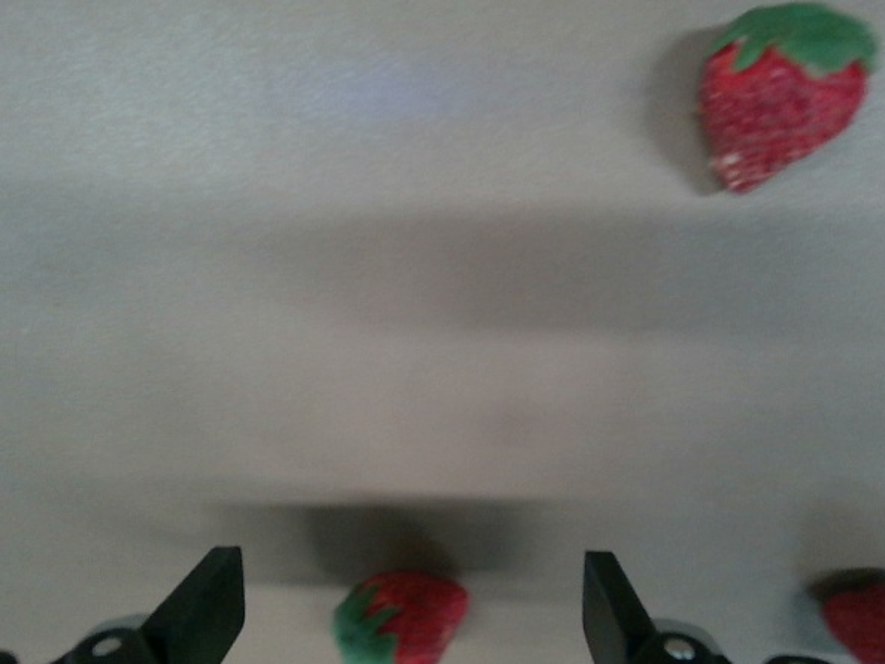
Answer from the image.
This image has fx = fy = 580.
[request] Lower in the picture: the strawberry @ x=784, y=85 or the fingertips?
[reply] the fingertips
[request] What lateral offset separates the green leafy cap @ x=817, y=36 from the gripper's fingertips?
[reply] 3.2 inches to the right
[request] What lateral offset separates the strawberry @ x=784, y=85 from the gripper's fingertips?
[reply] 2.9 inches to the right
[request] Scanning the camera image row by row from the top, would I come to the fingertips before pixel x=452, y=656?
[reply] yes
